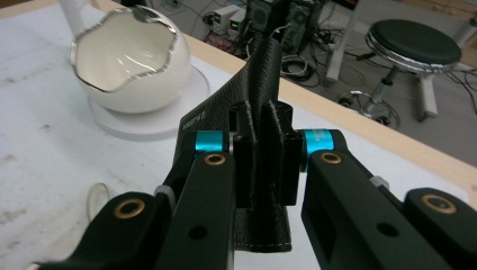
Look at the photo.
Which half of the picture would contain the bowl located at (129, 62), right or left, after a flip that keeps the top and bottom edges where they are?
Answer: right
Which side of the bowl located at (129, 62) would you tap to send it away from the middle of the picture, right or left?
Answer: right
